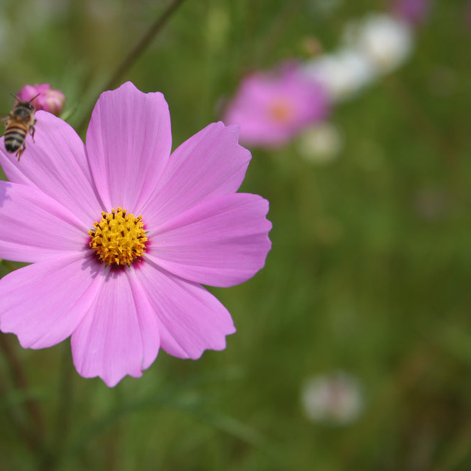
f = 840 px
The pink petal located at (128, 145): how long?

2.9 centimetres or so.

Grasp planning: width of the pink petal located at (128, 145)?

2.1 centimetres, roughly.

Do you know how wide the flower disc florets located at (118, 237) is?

1.4 centimetres, roughly.

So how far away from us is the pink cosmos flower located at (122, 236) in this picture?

About 21.4 centimetres from the camera.

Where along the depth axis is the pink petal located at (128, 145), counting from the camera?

Roughly 20.5 centimetres.

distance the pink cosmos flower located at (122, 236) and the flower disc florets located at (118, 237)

That's roughly 0.1 centimetres.

